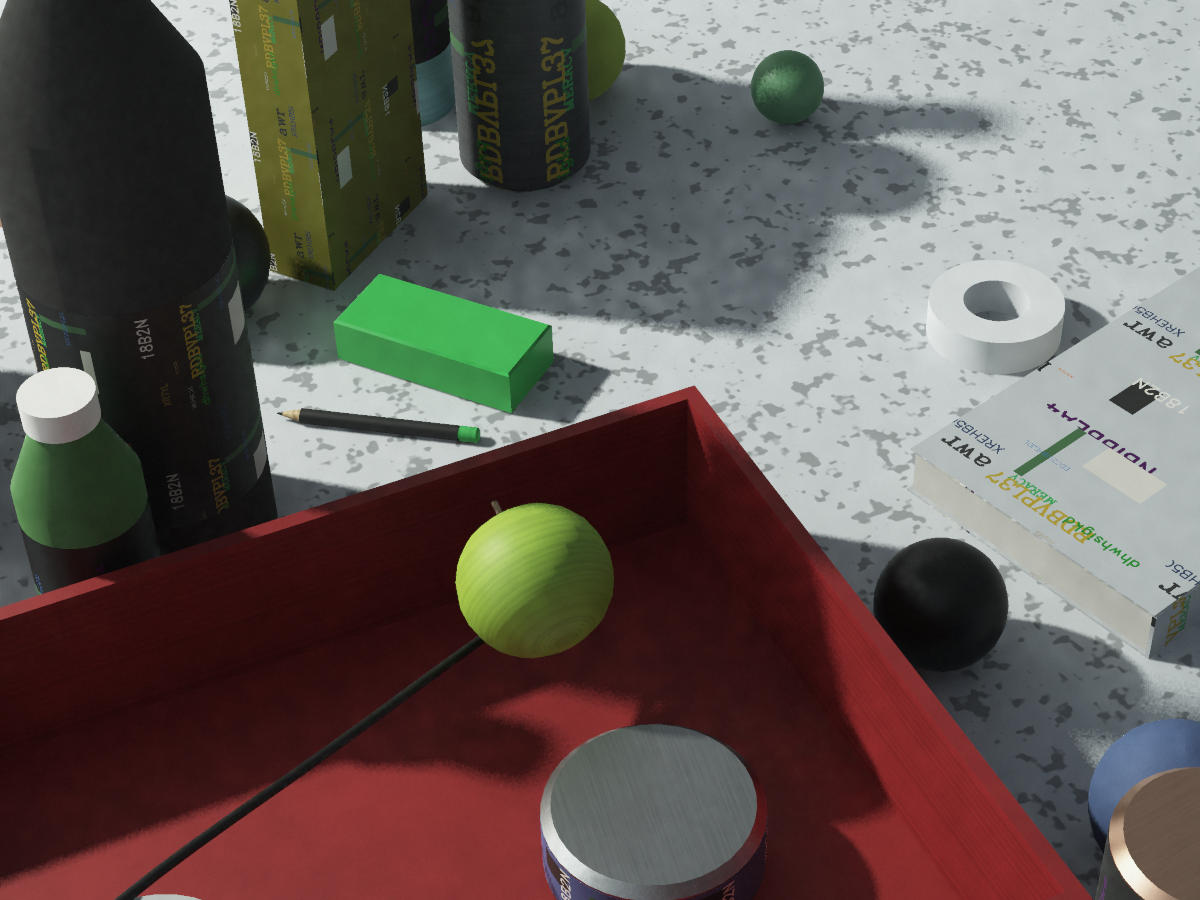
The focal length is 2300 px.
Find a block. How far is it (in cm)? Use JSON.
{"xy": [444, 342], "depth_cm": 108.5}
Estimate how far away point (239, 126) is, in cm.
127.1
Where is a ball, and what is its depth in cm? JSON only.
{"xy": [787, 87], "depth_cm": 123.0}
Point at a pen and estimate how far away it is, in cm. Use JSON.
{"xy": [384, 424], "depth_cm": 106.9}
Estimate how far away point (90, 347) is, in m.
0.906
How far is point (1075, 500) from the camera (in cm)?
99.1
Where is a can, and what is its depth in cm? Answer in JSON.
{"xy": [654, 819], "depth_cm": 84.9}
